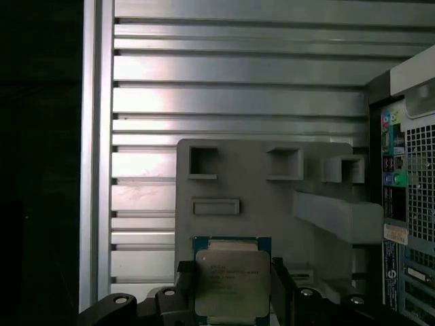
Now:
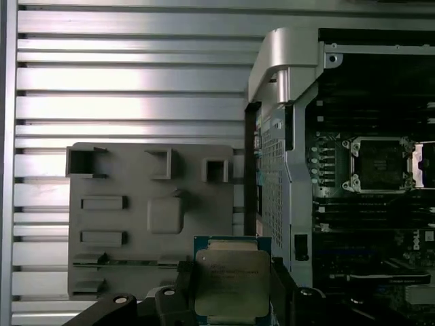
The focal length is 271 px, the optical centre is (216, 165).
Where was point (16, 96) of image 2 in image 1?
[113, 87]
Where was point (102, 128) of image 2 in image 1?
[209, 124]
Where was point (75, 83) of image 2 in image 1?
[179, 73]
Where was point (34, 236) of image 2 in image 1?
[133, 244]
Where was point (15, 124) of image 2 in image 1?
[112, 119]
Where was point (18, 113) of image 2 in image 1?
[114, 107]
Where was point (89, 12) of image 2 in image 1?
out of view
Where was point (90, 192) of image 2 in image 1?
[198, 195]
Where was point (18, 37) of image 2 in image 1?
[114, 22]
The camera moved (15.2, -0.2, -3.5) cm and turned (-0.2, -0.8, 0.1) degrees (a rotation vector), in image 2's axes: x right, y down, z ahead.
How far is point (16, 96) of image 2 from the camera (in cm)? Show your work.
Same point in image 1: (113, 87)
Lens distortion: small
Corrected for the turn = (113, 87) rotated by (0.2, 0.8, -0.1) degrees = (117, 87)
Disparity in x = 117 − 16 = 101 px
Pixels from centre = 117 − 216 = -99 px
Depth = (focal length × move right − pixels from centre × move ahead) ÷ disparity = (271 × 15.2 − (-99) × (-3.5)) ÷ 101 = (4119.2 − 346.5) ÷ 101 = 3772.7 ÷ 101 = 37.4 cm
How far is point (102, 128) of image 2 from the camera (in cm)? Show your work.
Same point in image 1: (209, 124)
Lens distortion: small
Corrected for the turn = (209, 124) rotated by (0.2, 0.8, -0.1) degrees = (213, 123)
Disparity in x = 213 − 102 = 111 px
Pixels from centre = 213 − 216 = -3 px
Depth = (focal length × move right − pixels from centre × move ahead) ÷ disparity = (271 × 15.2 − (-3) × (-3.5)) ÷ 111 = (4119.2 − 10.5) ÷ 111 = 4108.7 ÷ 111 = 37.0 cm
